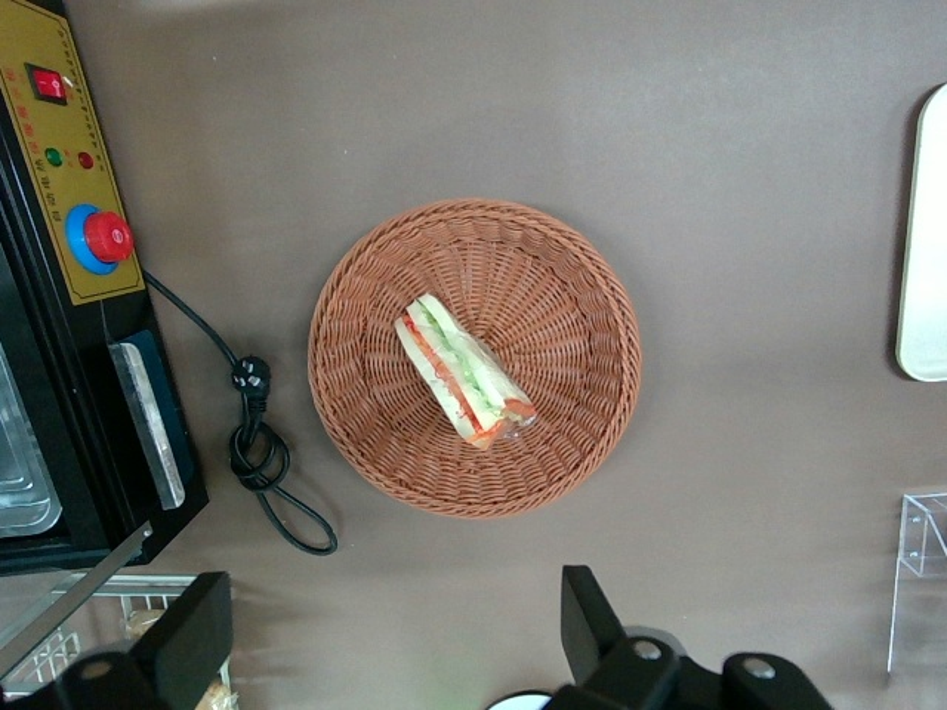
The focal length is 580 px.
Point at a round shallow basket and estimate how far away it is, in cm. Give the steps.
Pixel: (524, 281)
Endpoints: (309, 358), (639, 358)
Span in pixels = 639 − 309 = 330 px
Physical span ≈ 29.0 cm
Depth = focal length × physical span ÷ span in pixels = 580 × 29.0 ÷ 330 = 51.0 cm
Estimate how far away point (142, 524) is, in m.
0.503
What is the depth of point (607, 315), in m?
0.503
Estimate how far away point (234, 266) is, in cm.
54.7
